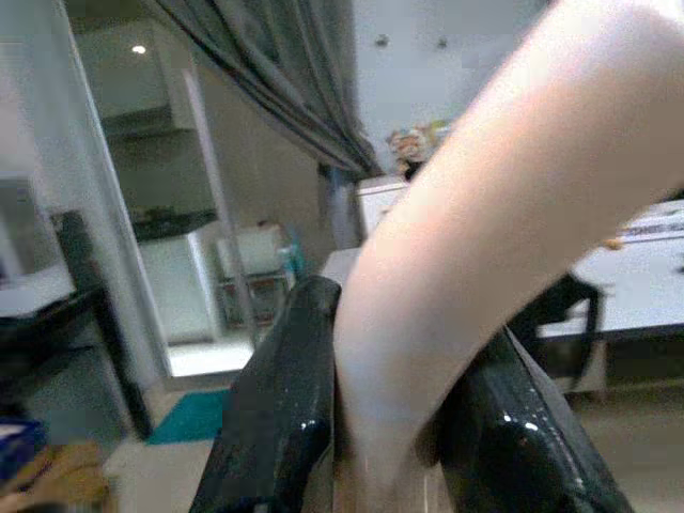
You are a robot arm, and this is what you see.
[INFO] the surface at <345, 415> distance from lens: 0.064 meters.
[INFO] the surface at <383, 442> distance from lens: 0.066 meters.
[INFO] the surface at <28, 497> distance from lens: 0.859 meters.
